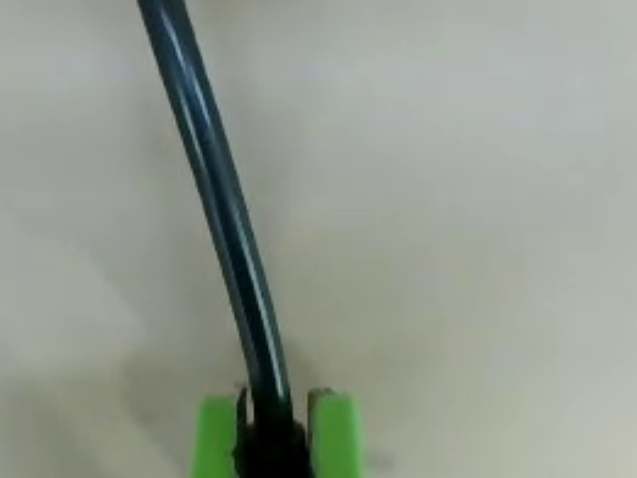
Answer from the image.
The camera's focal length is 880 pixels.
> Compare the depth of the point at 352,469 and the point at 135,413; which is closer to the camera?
The point at 352,469 is closer to the camera.
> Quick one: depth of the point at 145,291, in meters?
Looks like 0.180 m.
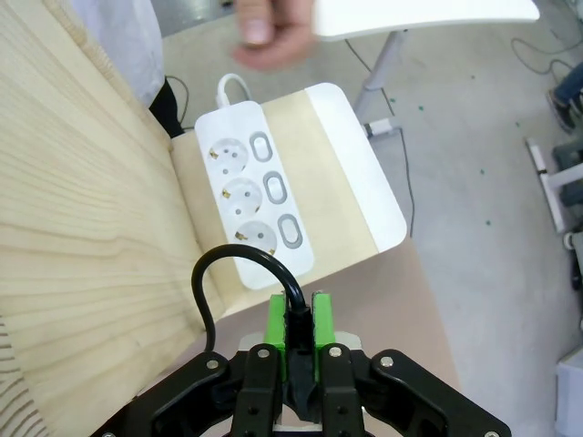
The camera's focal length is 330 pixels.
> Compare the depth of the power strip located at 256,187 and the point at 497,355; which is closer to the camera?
The power strip located at 256,187 is closer to the camera.
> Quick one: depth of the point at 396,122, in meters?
Looks like 1.379 m.
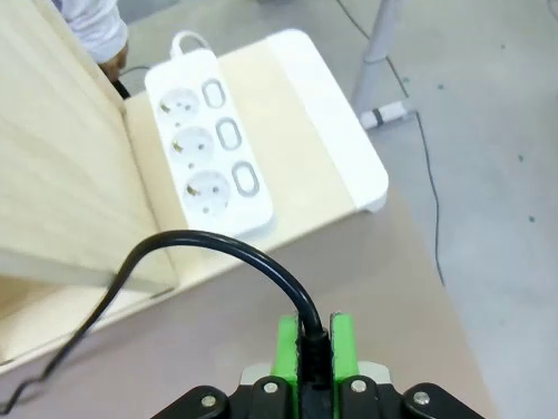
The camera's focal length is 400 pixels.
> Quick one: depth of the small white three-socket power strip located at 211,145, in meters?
Looks like 0.324 m.
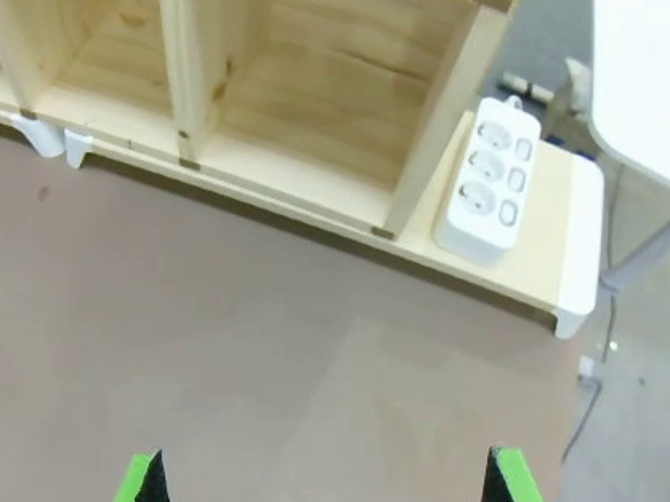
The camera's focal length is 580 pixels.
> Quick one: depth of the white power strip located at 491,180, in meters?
Looks like 0.537 m.
